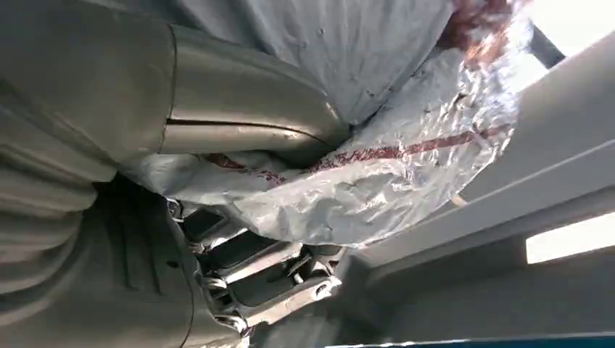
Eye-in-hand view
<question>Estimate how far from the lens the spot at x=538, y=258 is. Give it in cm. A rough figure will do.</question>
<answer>164</answer>
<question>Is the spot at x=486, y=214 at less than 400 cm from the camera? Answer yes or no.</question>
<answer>yes</answer>
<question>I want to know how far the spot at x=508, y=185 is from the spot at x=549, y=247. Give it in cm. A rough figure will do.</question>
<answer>88</answer>
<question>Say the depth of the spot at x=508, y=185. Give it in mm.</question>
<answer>2404</answer>
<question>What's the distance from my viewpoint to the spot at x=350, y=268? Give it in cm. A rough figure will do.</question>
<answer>371</answer>
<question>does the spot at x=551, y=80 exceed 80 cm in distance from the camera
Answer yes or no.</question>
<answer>yes</answer>
